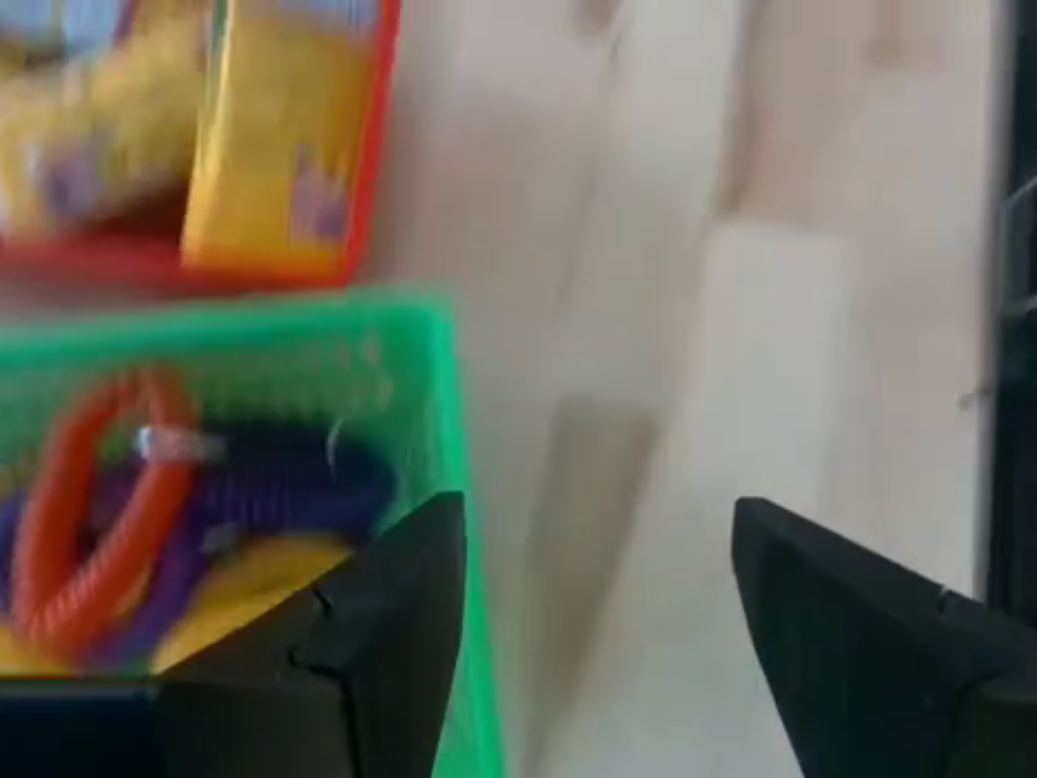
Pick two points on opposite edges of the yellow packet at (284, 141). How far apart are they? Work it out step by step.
Actual size ≈ 3.5 cm
Opposite edges: (205, 130), (355, 151)
Size in the image = √((355 - 205)² + (151 - 130)²) = 151 px
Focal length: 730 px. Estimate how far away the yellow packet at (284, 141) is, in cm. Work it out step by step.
Distance from the camera = focal length · actual size / size in the image = 730 · 3.5 / 151 = 16.9 cm
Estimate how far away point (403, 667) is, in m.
0.074
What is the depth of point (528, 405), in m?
0.215
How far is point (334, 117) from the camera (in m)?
0.180
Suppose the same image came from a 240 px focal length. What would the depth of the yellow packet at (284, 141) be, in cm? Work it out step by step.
Distance from the camera = focal length · actual size / size in the image = 240 · 3.5 / 151 = 5.6 cm
